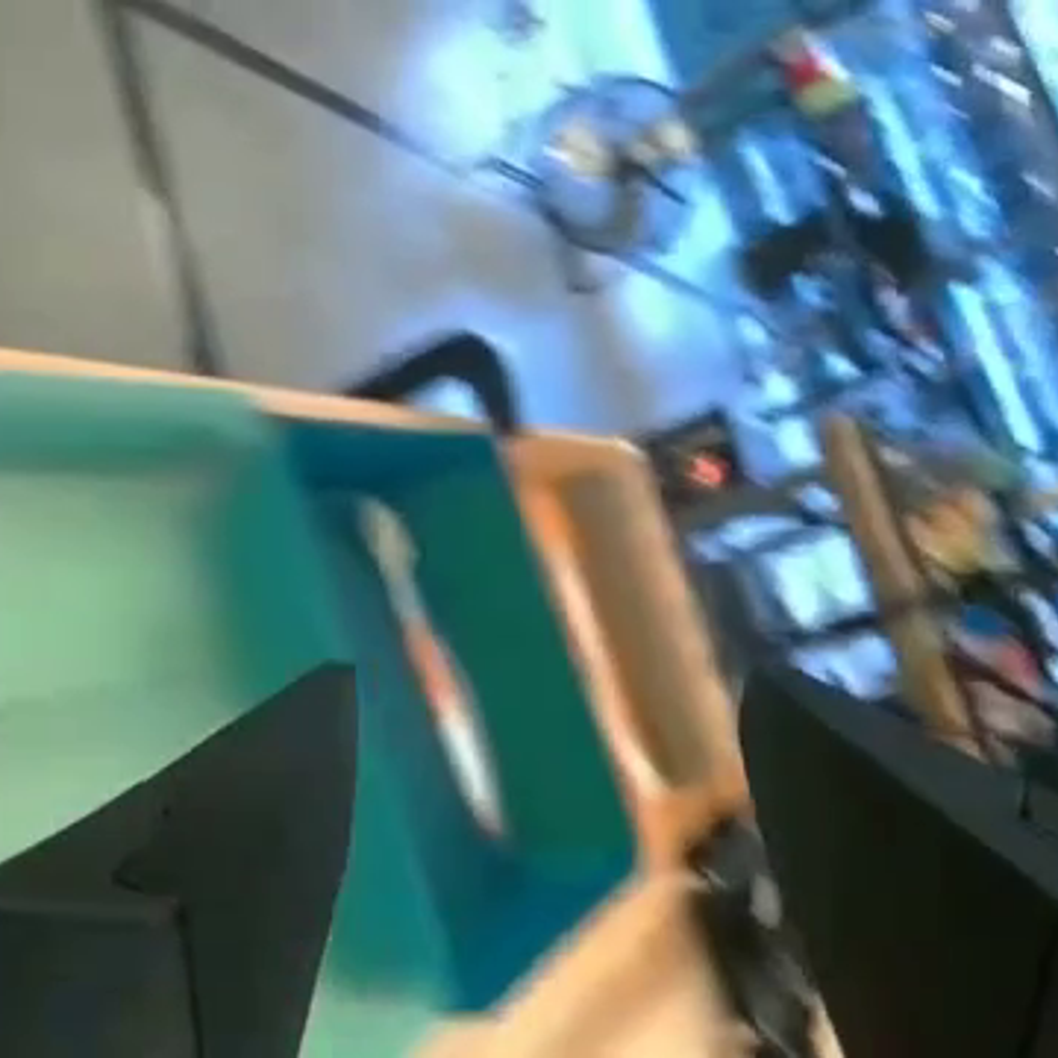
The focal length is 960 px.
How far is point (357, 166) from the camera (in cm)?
240.9
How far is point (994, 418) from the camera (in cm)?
375.8
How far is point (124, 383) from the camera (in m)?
0.343
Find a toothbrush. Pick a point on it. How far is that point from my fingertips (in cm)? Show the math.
Where the fingertips would meet: pixel (567, 704), depth ≈ 11.0 cm
Toothbrush: pixel (392, 545), depth ≈ 52.2 cm
Forward = object depth - fingertip depth = 52.2 - 11.0 = 41.2 cm
Right of the fingertips ≈ -5.8 cm
Down from the fingertips ≈ -1.5 cm
Total distance = sqrt(forward^2 + right^2 + down^2) = sqrt(41.2^2 + (-5.8)^2 + (-1.5)^2) = 41.6 cm
